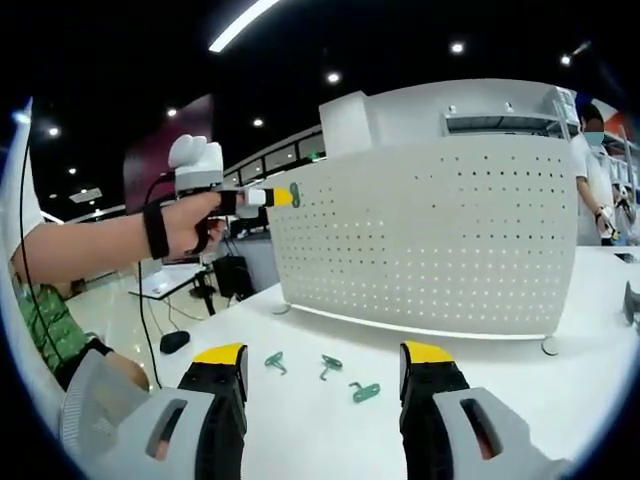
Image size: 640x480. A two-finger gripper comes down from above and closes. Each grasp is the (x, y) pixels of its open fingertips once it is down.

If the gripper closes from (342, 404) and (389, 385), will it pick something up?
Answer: Yes

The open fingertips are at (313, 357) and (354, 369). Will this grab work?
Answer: Yes

